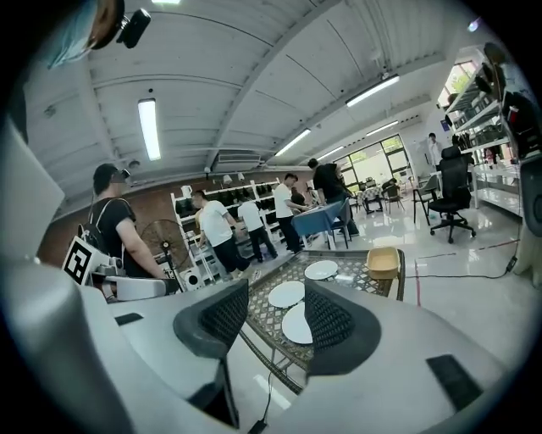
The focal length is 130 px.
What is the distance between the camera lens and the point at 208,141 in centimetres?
239.3

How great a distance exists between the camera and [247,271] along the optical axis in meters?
2.468

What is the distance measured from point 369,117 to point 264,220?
4.570 m

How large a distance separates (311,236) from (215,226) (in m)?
2.233

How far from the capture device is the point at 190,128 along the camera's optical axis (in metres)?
1.795

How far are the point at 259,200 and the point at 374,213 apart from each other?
338.4cm

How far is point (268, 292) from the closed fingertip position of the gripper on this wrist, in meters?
0.519

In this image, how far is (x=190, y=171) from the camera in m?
3.108

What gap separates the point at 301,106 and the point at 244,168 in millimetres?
2333

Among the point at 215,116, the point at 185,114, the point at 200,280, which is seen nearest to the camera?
the point at 185,114

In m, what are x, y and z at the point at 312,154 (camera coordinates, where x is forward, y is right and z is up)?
(4.776, 1.588, 2.588)

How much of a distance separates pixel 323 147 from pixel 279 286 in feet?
17.467

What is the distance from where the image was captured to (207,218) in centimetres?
184.4

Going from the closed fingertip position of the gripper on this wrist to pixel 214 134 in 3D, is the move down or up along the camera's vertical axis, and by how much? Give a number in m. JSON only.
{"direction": "up", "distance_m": 1.786}

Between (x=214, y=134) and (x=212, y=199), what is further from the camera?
(x=212, y=199)

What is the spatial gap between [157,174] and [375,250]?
4.251m

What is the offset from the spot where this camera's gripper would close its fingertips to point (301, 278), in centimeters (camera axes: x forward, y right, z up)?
(47.0, 13.8, -23.9)

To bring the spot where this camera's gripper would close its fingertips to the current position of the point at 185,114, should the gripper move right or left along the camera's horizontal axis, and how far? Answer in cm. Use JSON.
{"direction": "left", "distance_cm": 141.5}

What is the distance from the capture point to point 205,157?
2.916 m

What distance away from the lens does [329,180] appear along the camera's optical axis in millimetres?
2234

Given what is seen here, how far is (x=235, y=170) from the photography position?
367.1 cm

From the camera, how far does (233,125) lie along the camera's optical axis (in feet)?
7.297

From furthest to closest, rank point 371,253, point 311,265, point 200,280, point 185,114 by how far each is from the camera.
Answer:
point 200,280 → point 185,114 → point 311,265 → point 371,253

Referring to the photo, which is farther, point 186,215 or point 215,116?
point 186,215

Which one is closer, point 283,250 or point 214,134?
point 214,134

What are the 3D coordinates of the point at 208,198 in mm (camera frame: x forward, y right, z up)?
(2760, -1515, 450)

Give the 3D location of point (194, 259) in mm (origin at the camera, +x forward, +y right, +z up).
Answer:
(2211, -1565, -820)
